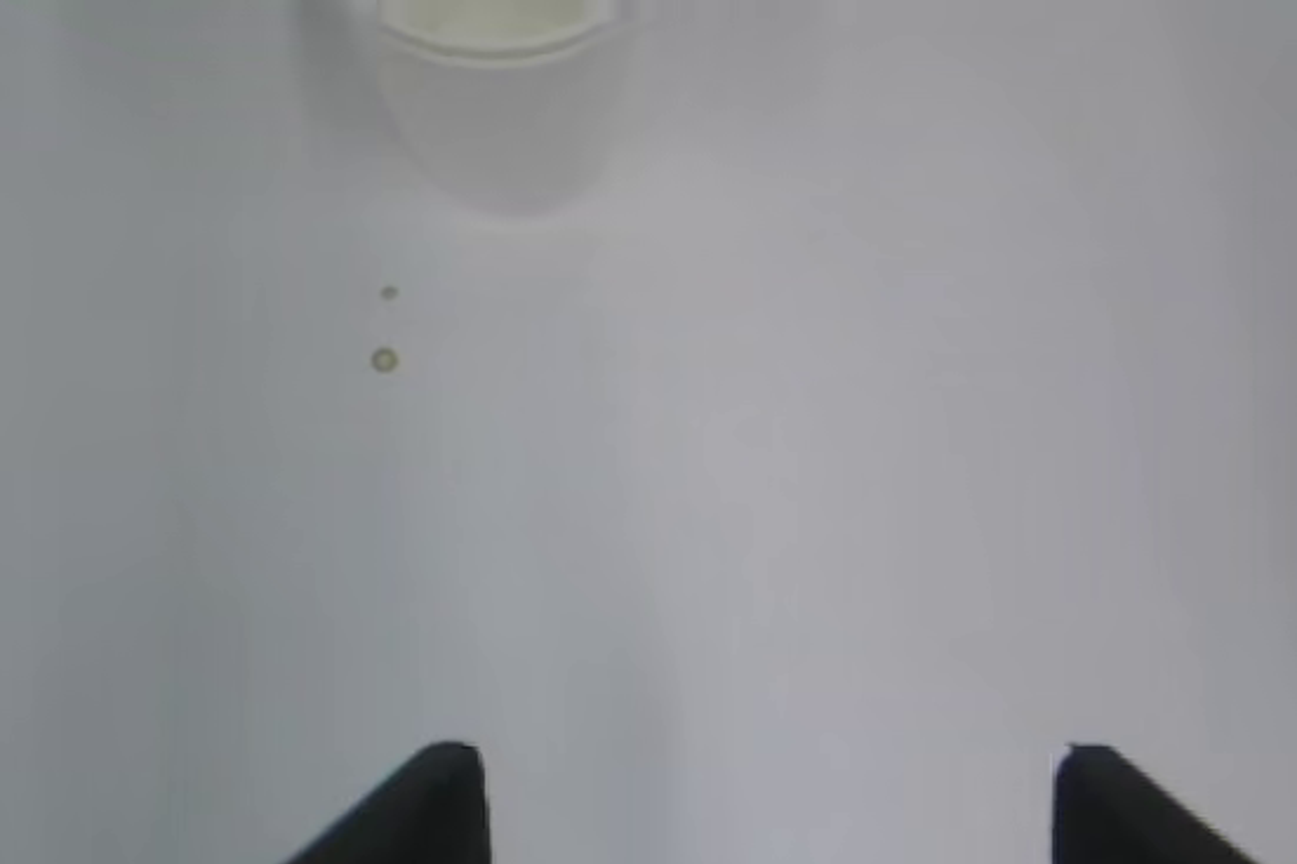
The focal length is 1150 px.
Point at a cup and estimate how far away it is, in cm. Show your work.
Pixel: (500, 104)
Edge pixels: (391, 108), (613, 108)
Size in the image = 613 − 391 = 222 px
True size ≈ 5.6 cm
Depth = focal length × true size / size in the image = 1150 × 5.6 / 222 = 29.0 cm
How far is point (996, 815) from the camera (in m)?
0.314
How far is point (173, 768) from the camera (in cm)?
28.8
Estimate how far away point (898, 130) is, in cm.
35.3
